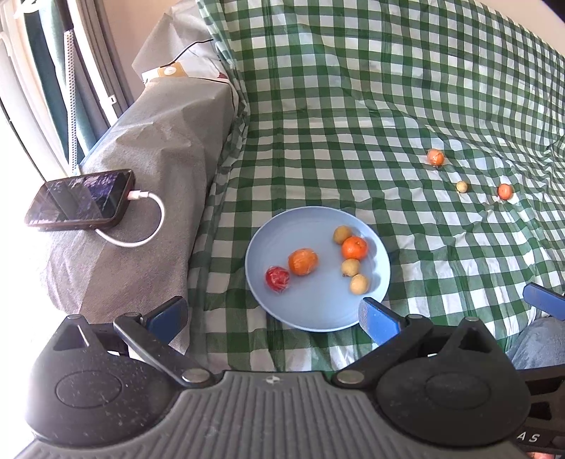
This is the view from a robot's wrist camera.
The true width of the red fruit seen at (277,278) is 3.1 cm.
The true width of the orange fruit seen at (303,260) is 4.1 cm.
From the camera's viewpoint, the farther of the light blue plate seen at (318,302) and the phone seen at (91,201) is the light blue plate.
